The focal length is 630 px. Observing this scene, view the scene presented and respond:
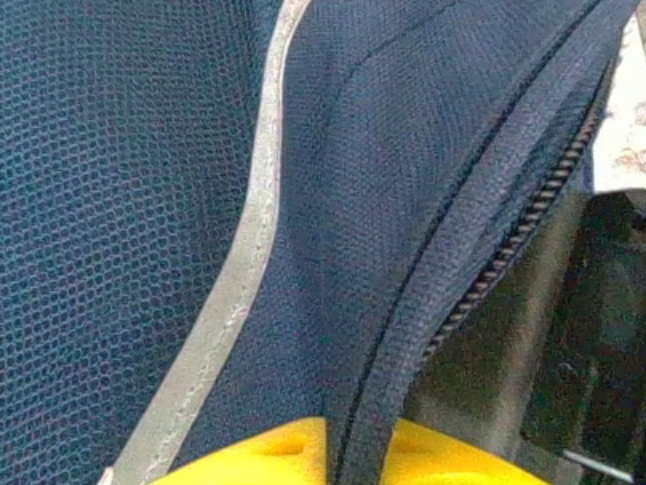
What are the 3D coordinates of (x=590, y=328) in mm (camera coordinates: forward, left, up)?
(103, -44, -14)

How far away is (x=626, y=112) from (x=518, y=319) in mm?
431

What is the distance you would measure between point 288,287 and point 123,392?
0.044 metres

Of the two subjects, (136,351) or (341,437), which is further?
(136,351)

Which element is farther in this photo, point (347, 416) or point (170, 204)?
point (170, 204)

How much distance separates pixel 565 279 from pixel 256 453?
5.8 centimetres

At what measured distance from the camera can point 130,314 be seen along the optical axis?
0.133 meters

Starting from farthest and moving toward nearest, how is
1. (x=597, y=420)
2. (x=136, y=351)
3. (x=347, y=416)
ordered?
1. (x=136, y=351)
2. (x=597, y=420)
3. (x=347, y=416)

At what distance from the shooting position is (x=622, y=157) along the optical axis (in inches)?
18.09

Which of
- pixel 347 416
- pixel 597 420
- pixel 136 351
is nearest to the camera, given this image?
pixel 347 416

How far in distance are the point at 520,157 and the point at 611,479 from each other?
6.1cm

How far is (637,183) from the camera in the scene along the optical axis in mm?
466

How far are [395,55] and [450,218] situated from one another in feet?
0.123

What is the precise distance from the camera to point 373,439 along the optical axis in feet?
0.227

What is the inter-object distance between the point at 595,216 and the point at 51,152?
0.109 m

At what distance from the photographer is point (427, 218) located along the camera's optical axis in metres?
0.073

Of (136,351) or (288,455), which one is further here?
(136,351)

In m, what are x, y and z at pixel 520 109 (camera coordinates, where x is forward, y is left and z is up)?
(0.073, -0.023, 0.016)

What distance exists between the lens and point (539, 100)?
73 mm

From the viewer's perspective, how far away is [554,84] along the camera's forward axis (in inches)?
2.89

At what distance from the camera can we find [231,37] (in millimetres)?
154

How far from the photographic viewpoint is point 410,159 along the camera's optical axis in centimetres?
8.3

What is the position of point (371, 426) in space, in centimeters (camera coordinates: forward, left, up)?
(6.9, -0.5, -2.0)
